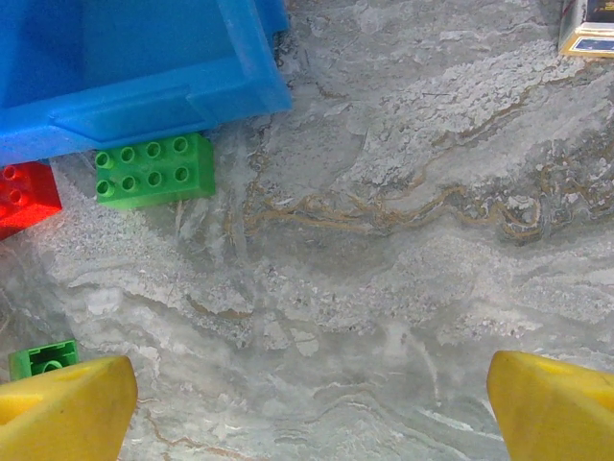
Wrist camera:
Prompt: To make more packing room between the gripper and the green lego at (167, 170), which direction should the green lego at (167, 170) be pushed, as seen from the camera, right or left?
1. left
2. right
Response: 1

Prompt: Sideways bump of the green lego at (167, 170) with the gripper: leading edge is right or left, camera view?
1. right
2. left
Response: 2

